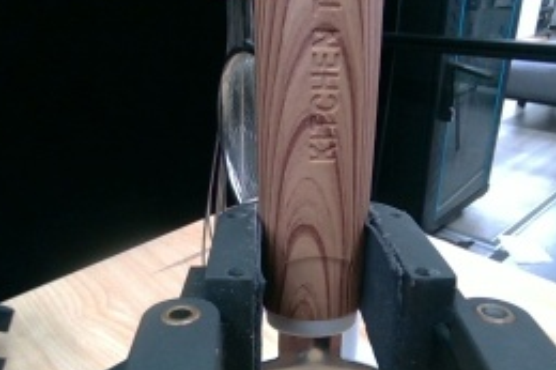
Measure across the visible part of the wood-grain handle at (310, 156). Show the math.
Actual span ≈ 2.2 cm
Edges: (259, 156), (373, 156)
Span in pixels = 373 − 259 = 114 px
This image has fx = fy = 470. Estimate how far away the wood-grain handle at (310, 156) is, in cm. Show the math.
Distance from the camera = focal length × actual span ÷ span in pixels = 470 × 2.2 ÷ 114 = 9.1 cm
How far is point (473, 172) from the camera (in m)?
2.06
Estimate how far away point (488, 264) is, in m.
0.52
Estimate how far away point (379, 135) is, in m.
1.53
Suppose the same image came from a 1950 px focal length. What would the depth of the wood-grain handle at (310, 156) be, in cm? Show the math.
Distance from the camera = focal length × actual span ÷ span in pixels = 1950 × 2.2 ÷ 114 = 37.6 cm
